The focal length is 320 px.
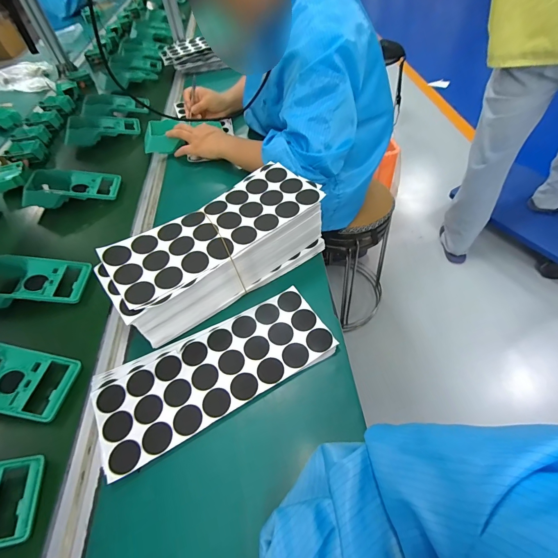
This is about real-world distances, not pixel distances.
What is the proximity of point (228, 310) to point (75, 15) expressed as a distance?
2220 millimetres

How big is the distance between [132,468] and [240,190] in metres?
0.39

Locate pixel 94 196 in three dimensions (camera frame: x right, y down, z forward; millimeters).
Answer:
(-387, -173, 680)

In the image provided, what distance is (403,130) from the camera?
2383 mm

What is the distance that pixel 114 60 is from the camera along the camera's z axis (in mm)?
1156

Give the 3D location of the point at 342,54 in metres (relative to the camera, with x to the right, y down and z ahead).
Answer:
(0.106, -0.373, 0.539)

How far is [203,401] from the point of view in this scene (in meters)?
0.39

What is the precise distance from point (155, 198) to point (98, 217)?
0.394 ft

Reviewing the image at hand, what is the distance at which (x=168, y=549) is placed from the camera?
31.9 cm

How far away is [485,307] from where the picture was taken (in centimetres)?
127.0

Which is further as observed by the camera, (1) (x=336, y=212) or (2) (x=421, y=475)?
(1) (x=336, y=212)

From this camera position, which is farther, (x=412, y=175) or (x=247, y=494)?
(x=412, y=175)

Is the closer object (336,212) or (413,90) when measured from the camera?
(336,212)

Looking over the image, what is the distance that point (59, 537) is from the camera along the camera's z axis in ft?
1.07

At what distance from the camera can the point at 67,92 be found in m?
1.05

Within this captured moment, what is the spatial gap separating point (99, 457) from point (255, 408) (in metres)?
0.18

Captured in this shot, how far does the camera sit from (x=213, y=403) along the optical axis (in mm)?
390

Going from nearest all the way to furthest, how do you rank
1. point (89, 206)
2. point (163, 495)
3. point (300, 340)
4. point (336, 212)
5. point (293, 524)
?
1. point (293, 524)
2. point (163, 495)
3. point (300, 340)
4. point (89, 206)
5. point (336, 212)

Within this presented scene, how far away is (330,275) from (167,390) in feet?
3.73

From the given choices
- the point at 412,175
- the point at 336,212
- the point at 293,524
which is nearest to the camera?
the point at 293,524

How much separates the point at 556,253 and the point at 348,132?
45.63 inches

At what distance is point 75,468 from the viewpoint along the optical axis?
0.37 metres

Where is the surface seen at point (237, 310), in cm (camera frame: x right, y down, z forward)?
(-6.3, 4.7, 48.4)
